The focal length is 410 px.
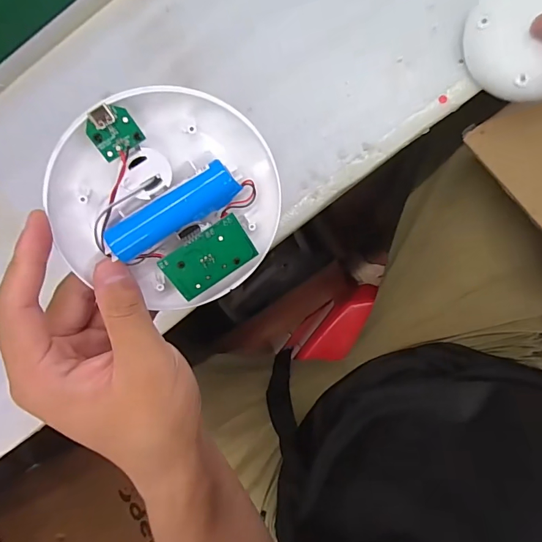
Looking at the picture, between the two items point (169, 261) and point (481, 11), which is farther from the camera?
point (481, 11)

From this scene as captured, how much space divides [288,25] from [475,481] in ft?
1.296

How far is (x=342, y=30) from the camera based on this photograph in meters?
0.379

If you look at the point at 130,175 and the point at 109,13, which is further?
the point at 109,13

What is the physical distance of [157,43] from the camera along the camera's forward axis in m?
0.397

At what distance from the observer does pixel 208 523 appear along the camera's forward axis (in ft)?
0.771

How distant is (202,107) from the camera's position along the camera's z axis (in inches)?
7.38

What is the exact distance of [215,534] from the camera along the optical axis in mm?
243

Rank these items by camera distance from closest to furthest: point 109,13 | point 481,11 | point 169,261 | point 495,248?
1. point 169,261
2. point 481,11
3. point 109,13
4. point 495,248

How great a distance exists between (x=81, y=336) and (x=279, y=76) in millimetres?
291

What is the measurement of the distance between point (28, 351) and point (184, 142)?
118 mm

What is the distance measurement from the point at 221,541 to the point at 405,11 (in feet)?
1.459

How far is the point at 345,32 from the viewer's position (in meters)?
0.379

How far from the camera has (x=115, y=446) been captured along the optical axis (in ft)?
0.659

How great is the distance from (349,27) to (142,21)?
0.201 meters

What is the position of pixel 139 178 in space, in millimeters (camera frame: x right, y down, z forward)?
(-61, -42, 188)

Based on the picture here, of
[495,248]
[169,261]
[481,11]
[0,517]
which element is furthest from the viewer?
[0,517]

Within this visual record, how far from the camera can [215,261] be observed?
0.693 feet

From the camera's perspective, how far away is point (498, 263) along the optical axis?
461 mm

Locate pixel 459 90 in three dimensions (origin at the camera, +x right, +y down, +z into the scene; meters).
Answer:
(0.168, -0.160, 0.363)

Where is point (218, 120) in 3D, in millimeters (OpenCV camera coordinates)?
(-25, -71, 193)

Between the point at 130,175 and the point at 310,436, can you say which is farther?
the point at 310,436

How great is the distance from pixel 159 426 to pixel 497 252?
41.9 centimetres
